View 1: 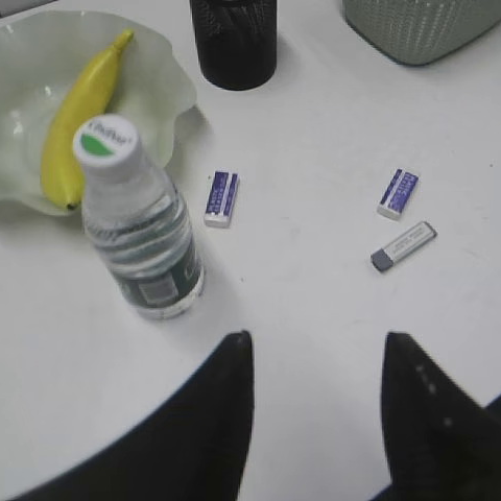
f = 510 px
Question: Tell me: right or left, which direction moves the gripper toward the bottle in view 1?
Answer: left

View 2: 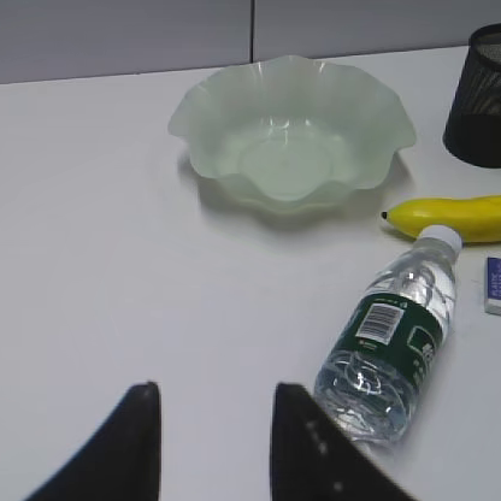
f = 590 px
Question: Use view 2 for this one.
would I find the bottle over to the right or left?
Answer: right

